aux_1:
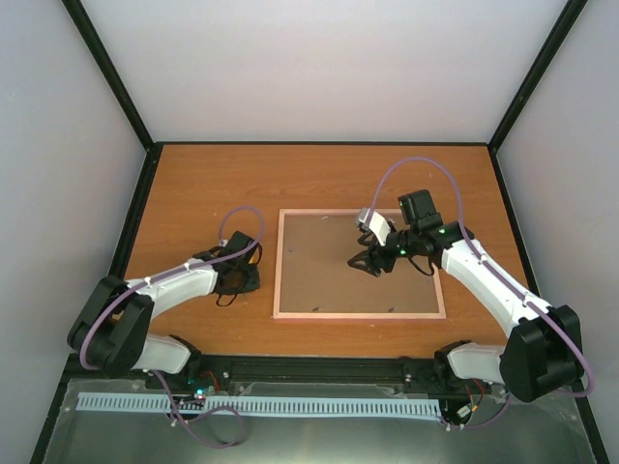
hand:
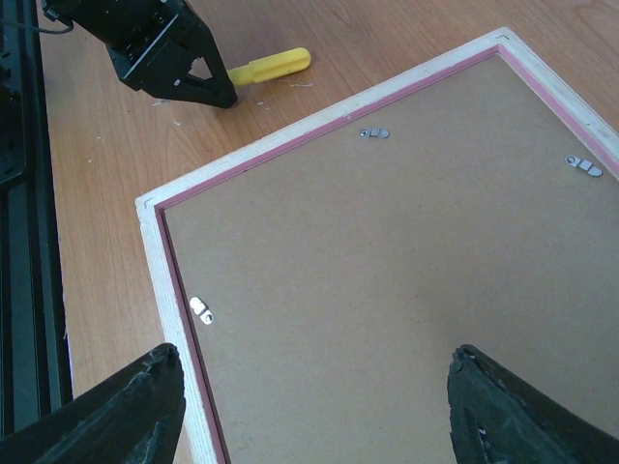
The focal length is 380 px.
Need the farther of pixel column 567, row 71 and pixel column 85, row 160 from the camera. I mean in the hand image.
pixel column 85, row 160
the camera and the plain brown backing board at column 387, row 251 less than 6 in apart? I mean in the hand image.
no
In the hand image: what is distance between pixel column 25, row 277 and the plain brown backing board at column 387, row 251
approximately 12.1 in
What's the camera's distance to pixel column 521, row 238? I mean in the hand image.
approximately 9.8 in
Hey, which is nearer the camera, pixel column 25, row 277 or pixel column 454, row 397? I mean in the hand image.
pixel column 454, row 397
